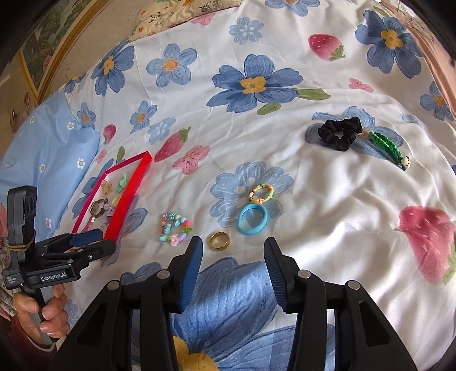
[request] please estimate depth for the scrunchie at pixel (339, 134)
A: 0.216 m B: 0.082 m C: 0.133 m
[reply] A
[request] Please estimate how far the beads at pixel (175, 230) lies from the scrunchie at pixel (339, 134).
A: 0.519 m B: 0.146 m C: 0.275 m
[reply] C
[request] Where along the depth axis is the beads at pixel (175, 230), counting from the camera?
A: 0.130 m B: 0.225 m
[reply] B
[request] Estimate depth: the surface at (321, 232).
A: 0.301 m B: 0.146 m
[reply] B
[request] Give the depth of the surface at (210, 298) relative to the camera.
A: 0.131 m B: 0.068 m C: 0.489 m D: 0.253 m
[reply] A
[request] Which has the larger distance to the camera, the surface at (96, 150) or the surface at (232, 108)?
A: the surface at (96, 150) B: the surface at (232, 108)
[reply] A
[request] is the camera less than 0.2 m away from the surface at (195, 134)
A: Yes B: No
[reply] B
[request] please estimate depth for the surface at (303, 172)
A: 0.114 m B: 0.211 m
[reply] B
